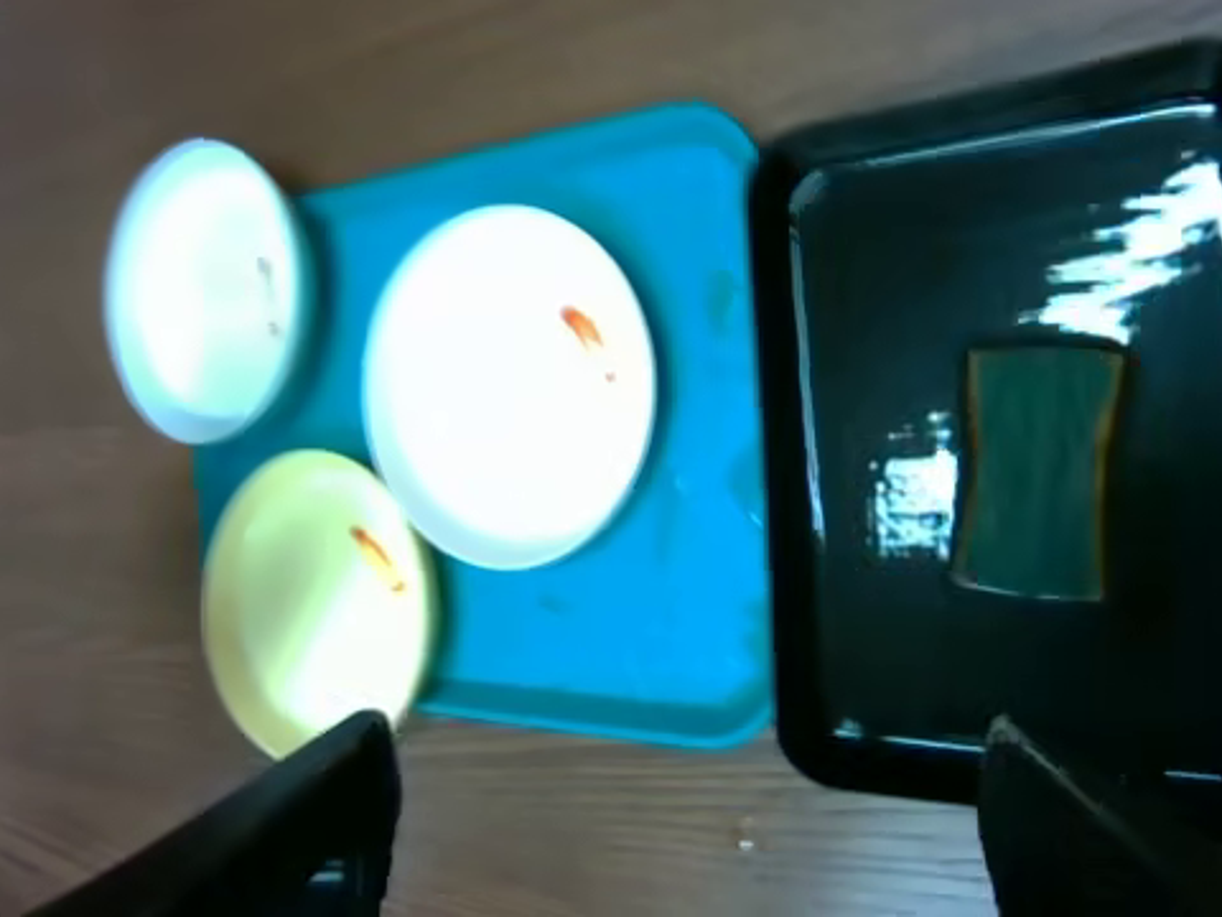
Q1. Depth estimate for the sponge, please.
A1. 311 millimetres.

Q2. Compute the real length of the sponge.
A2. 100 millimetres.

